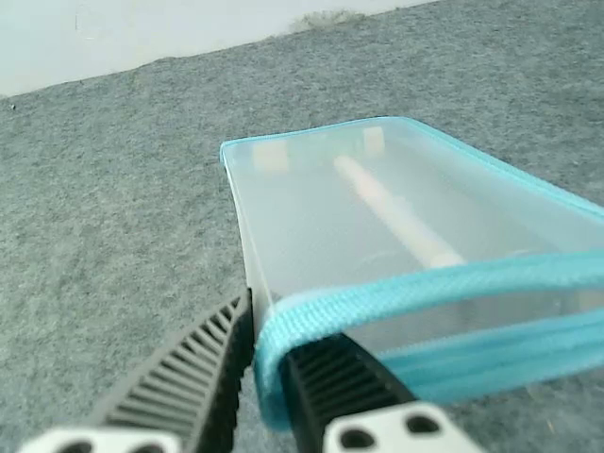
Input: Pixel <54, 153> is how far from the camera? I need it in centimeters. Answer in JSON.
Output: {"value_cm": 35.6}
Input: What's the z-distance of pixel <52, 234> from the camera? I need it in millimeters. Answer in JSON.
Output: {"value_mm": 290}
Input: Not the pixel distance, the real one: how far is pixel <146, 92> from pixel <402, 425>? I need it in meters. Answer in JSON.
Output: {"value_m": 0.388}
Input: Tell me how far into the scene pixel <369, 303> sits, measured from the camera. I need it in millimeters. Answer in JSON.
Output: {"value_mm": 108}
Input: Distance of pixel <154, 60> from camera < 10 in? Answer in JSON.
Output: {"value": false}
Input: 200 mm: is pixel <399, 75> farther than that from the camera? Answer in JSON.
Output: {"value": true}
